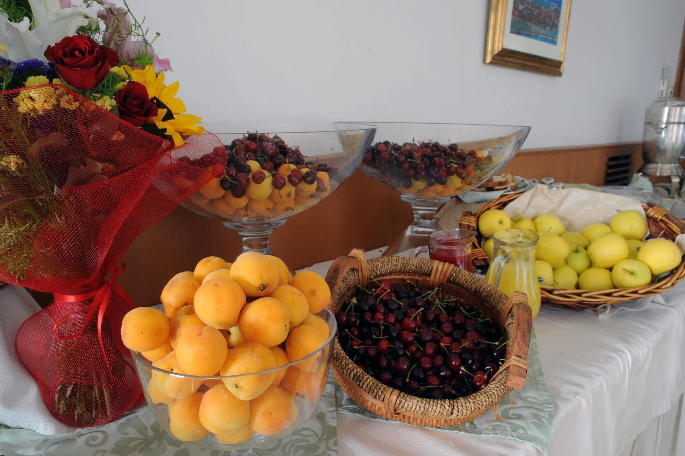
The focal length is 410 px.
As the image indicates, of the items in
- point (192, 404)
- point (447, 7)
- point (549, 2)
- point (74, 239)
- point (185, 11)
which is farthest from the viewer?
point (549, 2)

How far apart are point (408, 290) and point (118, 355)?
374mm

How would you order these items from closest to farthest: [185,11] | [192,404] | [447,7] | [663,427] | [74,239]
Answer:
[192,404]
[74,239]
[185,11]
[663,427]
[447,7]

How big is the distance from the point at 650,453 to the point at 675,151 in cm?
163

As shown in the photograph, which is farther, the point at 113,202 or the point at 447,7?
the point at 447,7

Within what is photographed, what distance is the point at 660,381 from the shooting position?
733 mm

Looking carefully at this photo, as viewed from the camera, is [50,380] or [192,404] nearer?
[192,404]

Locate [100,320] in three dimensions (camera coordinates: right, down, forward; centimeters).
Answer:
(-25, 10, 43)

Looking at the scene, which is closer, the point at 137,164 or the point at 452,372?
the point at 137,164

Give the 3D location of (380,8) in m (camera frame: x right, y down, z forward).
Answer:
(0.09, -0.53, 1.01)

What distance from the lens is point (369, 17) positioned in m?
0.99

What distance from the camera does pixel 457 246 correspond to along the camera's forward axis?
72 centimetres

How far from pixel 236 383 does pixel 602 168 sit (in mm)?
2195

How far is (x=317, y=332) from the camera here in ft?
1.20

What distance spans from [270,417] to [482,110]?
4.21 ft

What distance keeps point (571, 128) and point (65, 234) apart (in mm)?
1961

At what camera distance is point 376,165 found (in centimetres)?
84

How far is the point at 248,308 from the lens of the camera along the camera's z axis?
0.34m

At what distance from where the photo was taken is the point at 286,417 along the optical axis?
34 centimetres

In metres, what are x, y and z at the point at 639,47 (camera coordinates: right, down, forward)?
(1.52, -0.93, 2.12)

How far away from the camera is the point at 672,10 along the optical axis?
2.29 metres

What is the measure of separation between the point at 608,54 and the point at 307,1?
5.56 ft

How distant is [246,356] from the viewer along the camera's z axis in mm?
316
